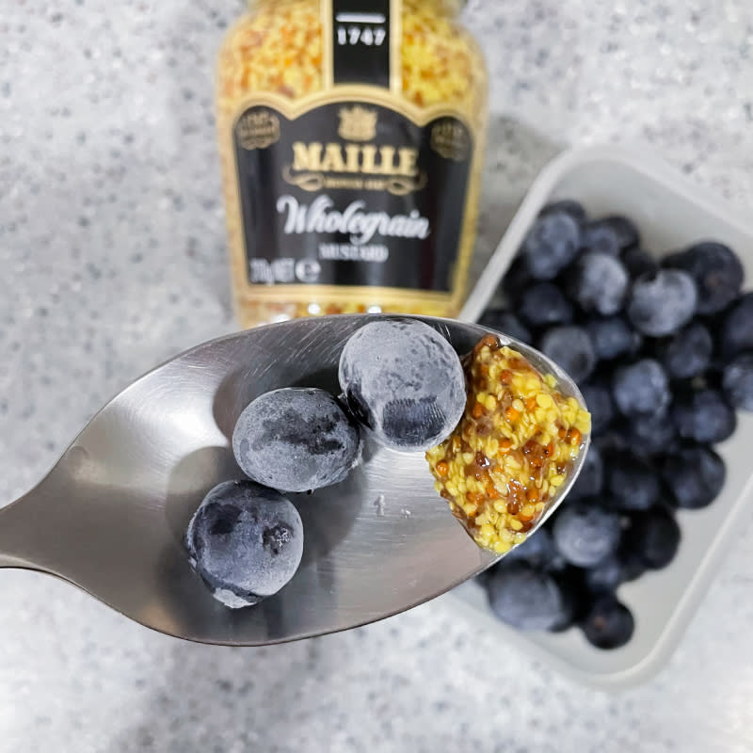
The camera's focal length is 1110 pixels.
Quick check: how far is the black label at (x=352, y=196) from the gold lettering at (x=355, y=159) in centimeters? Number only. 1
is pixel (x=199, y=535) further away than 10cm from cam Yes
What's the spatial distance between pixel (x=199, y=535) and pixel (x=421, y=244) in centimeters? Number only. 9
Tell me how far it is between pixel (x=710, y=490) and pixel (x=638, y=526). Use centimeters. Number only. 2
